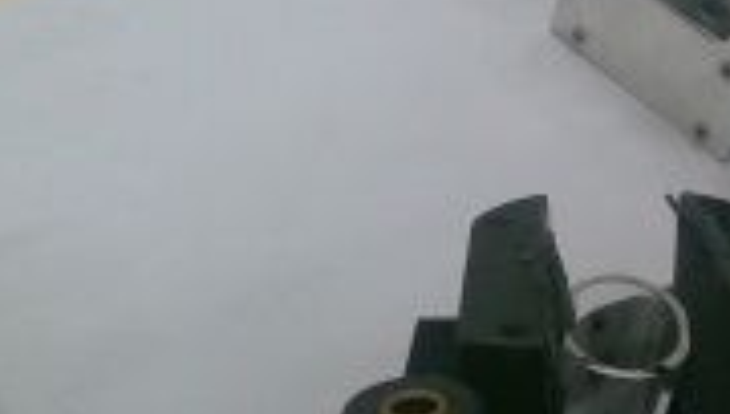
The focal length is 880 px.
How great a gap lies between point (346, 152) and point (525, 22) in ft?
0.393

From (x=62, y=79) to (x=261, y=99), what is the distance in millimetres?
69

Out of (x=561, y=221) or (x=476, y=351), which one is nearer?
(x=476, y=351)

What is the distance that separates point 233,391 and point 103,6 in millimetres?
188

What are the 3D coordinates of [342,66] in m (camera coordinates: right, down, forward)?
(-0.007, -0.054, 0.357)

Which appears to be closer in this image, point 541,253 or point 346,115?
point 541,253

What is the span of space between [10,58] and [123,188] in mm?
79

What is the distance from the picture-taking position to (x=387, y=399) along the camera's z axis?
0.073 meters

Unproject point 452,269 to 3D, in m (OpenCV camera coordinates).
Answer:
(0.029, 0.021, 0.286)

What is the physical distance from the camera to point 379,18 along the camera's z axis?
383 mm

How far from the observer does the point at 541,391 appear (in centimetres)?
7.7

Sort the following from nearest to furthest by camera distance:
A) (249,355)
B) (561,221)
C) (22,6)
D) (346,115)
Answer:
(249,355) → (561,221) → (346,115) → (22,6)

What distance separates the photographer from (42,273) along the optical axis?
276mm

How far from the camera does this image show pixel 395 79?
35.4 cm

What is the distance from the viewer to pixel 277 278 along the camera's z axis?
0.280 metres

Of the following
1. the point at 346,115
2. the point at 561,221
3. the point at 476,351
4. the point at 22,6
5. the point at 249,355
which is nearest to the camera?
the point at 476,351

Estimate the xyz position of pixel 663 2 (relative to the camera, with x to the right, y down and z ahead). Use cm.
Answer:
(11.4, -7.9, 32.8)

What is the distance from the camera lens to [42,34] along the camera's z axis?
0.356m

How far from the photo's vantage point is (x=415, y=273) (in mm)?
284

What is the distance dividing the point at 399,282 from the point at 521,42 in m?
0.148

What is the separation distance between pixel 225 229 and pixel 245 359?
0.167ft

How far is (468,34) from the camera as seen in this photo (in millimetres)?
379

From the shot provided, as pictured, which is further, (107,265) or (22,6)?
(22,6)
